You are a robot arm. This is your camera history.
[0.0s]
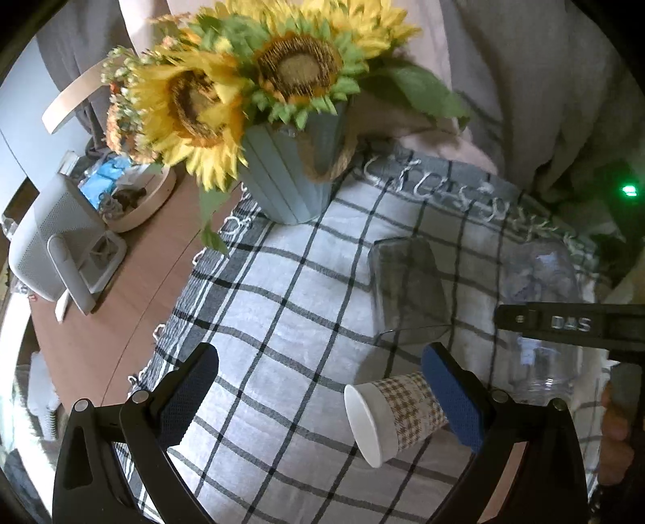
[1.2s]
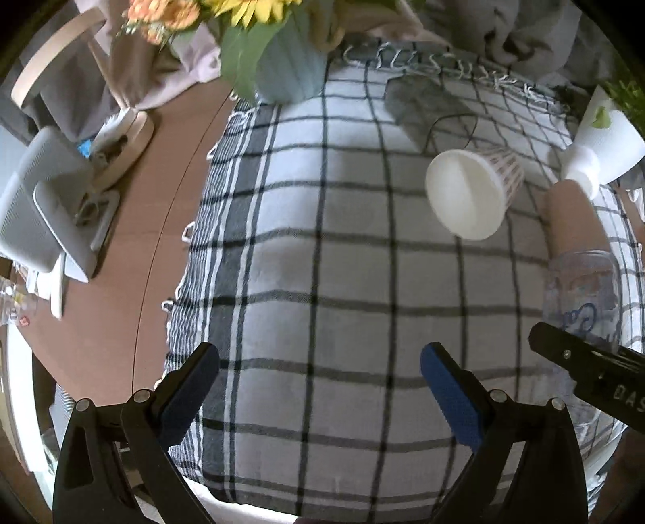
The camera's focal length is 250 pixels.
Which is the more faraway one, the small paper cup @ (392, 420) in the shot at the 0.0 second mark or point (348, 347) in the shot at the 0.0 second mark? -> Point (348, 347) in the shot at the 0.0 second mark.
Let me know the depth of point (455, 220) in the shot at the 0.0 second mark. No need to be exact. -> 12 in.
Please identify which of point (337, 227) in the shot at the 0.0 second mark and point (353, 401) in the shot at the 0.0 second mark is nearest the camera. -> Point (353, 401) in the shot at the 0.0 second mark.
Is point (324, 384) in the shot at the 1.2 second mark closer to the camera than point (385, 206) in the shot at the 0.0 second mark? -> Yes.
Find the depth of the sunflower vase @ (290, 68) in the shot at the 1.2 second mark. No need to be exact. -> 8 in.
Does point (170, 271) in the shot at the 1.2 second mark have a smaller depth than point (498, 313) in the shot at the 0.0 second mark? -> No.
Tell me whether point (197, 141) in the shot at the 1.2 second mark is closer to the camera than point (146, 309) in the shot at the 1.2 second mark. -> No.
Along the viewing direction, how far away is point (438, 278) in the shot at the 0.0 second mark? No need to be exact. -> 8 in.
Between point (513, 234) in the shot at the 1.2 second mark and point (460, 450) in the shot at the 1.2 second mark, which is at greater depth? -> Point (513, 234) in the shot at the 1.2 second mark.
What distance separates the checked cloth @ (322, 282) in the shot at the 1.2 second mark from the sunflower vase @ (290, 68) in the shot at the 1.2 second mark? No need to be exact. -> 10 in.
